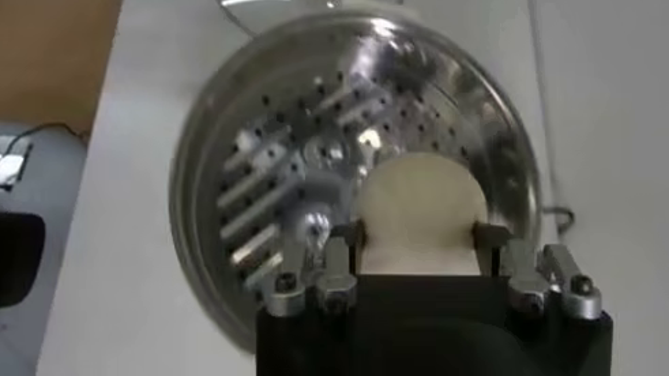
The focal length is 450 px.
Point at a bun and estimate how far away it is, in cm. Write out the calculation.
Location: (420, 214)
Edge pixels: (361, 213), (488, 213)
Span in pixels = 488 - 361 = 127 px
Actual span: about 6.5 cm
Depth = focal length * actual span / span in pixels = 450 * 6.5 / 127 = 23.0 cm
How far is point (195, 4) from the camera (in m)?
0.584
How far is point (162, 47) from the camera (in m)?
0.555
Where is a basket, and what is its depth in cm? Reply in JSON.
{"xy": [285, 188], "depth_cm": 39.8}
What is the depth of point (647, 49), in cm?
50.7
